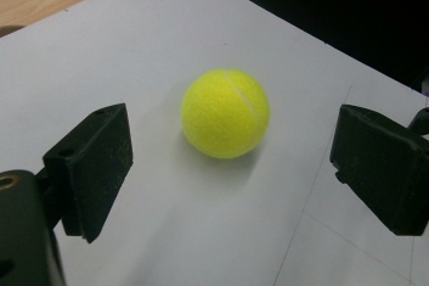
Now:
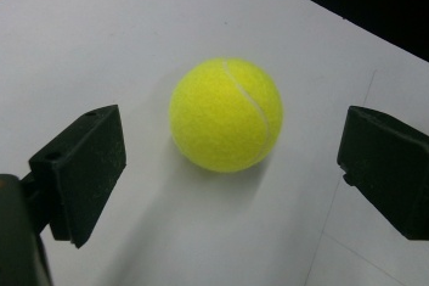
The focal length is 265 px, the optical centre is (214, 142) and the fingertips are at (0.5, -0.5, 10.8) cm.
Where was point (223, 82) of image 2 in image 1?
[223, 85]
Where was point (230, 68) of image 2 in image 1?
[229, 76]
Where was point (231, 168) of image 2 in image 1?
[229, 153]
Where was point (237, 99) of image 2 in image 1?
[234, 97]
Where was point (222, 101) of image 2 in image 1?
[223, 99]
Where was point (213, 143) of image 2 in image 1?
[216, 131]
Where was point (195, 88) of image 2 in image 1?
[203, 89]
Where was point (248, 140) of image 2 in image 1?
[242, 129]
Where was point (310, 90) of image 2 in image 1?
[295, 100]
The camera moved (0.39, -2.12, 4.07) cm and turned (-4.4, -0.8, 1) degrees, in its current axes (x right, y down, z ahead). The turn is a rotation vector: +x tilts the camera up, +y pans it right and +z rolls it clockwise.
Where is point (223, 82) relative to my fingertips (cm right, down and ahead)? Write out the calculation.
Same point in image 1: (223, 85)
Lens distortion: small
Corrected for the turn = (223, 85) rotated by (4.4, 0.8, -1) degrees = (226, 63)
Shift in y = 63 − 82 = -19 px
Pixels from centre = 63 − 142 = -79 px
Depth = (focal length × move down − pixels from centre × move ahead) / shift = (265 × (-2.12) − (-79) × 4.07) / (-19) = (-561.8 − (-321.53)) / (-19) = -240.27 / (-19) = 12.6 cm
Right of the camera = (x − centre x) × depth / focal length = (223 − 214) × 12.6 / 265 = 0.4 cm
Down from the camera = (y − centre y) × depth / focal length = (82 − 142) × 12.6 / 265 = -2.9 cm
From the fingertips = (right, down, depth) − fingertips = (0.4, -2.9, 12.6) − (0.5, -0.5, 10.8) = (-0.1, -2.4, 1.8) cm
Between the fingers? no
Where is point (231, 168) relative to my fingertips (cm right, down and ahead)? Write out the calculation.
Same point in image 1: (229, 153)
Lens distortion: small
Corrected for the turn = (229, 153) rotated by (4.4, 0.8, -1) degrees = (233, 132)
Shift in y = 132 − 168 = -36 px
Pixels from centre = 132 − 142 = -10 px
Depth = (focal length × move down − pixels from centre × move ahead) / shift = (265 × (-2.12) − (-10) × 4.07) / (-36) = (-561.8 − (-40.7)) / (-36) = -521.1 / (-36) = 14.5 cm
Right of the camera = (x − centre x) × depth / focal length = (231 − 214) × 14.5 / 265 = 0.9 cm
Down from the camera = (y − centre y) × depth / focal length = (168 − 142) × 14.5 / 265 = 1.4 cm
From the fingertips = (right, down, depth) − fingertips = (0.9, 1.4, 14.5) − (0.5, -0.5, 10.8) = (0.4, 1.9, 3.7) cm
Between the fingers? no
